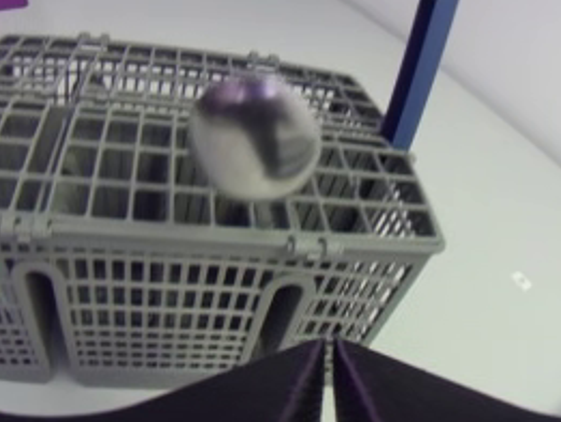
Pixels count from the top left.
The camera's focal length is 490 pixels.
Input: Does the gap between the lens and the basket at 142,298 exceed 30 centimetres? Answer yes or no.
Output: no
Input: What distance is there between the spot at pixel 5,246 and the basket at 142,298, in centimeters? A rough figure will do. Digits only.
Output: 6
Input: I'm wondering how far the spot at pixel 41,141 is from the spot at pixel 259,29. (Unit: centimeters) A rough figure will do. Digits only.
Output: 51
